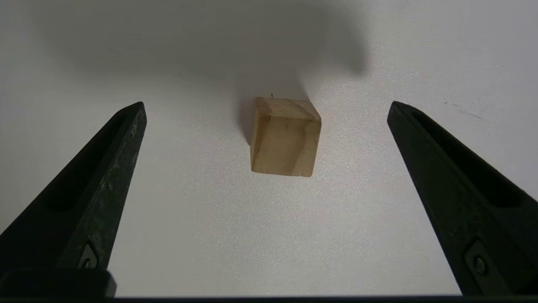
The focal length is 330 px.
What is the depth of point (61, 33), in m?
0.142
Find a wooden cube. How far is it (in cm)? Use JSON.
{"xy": [285, 136], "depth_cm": 13.0}
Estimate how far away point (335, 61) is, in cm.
14.5
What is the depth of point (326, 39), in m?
0.142
